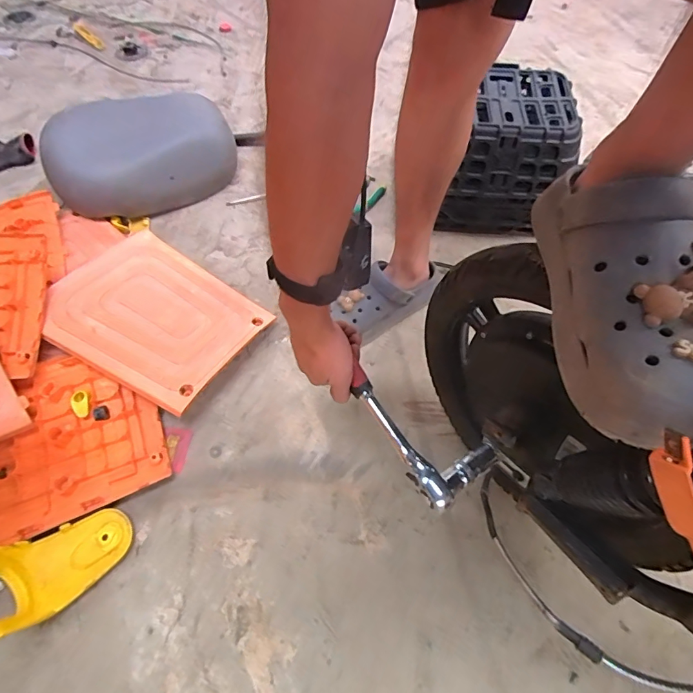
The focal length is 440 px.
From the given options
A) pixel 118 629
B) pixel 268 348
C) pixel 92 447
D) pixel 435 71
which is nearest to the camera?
pixel 435 71

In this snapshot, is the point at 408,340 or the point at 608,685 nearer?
the point at 608,685

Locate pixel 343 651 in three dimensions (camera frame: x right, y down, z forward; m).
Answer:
(-0.004, 0.374, 0.535)

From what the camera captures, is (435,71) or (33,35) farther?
(33,35)

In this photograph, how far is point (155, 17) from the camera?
1.370 meters

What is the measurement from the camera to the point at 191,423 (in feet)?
2.240

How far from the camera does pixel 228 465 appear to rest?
2.129ft

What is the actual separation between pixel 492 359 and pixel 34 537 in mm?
629

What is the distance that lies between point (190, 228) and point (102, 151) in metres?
0.200

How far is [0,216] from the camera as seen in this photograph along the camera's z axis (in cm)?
81.8

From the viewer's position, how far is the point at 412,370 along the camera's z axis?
0.746 m

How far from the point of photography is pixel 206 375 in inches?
26.07

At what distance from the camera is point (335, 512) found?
0.618m

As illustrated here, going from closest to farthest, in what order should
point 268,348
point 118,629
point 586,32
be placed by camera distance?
point 118,629, point 268,348, point 586,32

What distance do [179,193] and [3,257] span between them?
32.8cm

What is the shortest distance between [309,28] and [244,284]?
62.2cm

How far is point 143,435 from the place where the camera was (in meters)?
0.651

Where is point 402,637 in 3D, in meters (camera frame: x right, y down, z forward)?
(0.070, 0.365, 0.547)

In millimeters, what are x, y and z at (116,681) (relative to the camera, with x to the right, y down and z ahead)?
(-275, 399, 520)

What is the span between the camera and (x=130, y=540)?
590 mm

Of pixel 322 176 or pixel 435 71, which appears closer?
pixel 322 176

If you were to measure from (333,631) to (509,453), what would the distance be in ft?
1.055

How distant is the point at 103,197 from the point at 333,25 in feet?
2.516
